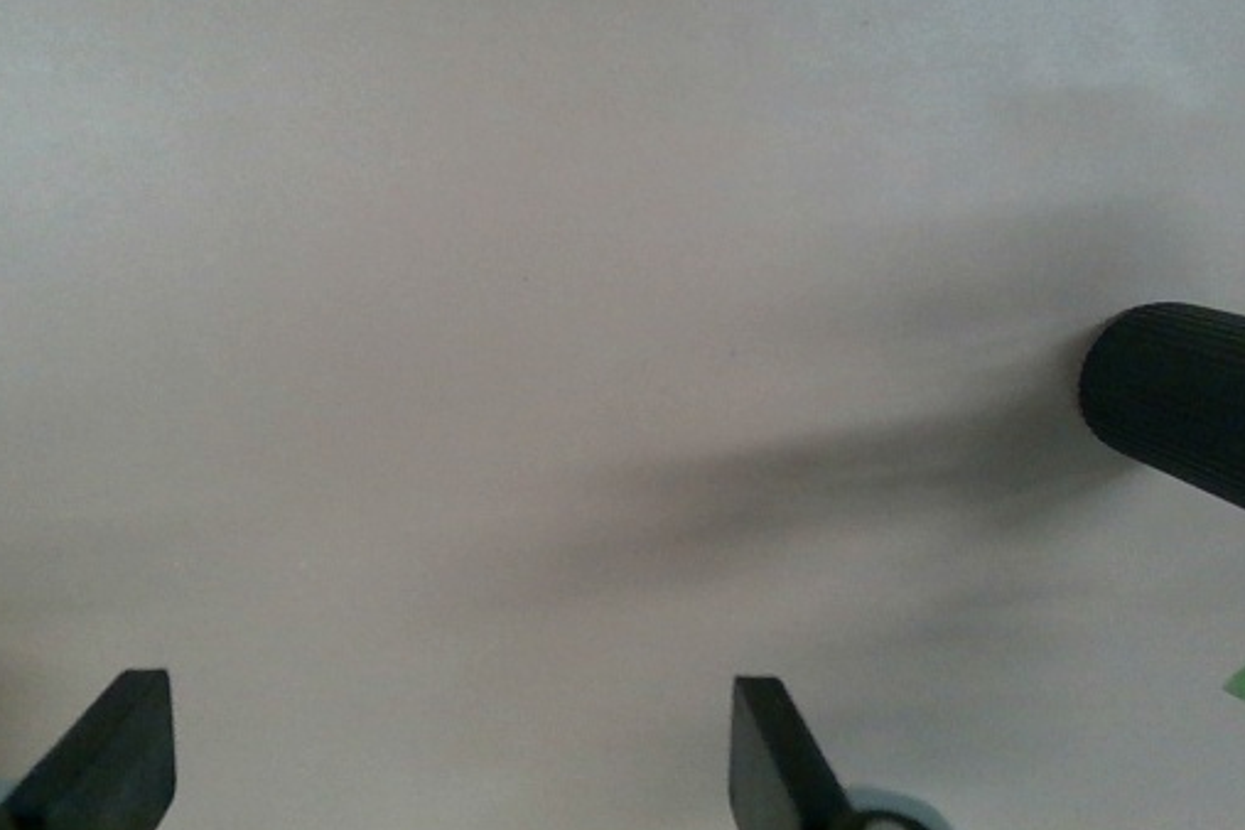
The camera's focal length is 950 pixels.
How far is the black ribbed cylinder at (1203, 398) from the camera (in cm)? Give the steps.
True size ≈ 9.1 cm
Endpoints: (1186, 481), (1221, 312)
Apparent size = sqrt((1221 - 1186)^2 + (481 - 312)^2) = 173 px
Depth = focal length * true size / apparent size = 950 * 9.1 / 173 = 50.0 cm
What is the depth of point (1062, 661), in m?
0.607
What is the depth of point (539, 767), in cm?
60.9
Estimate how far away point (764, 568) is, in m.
0.588
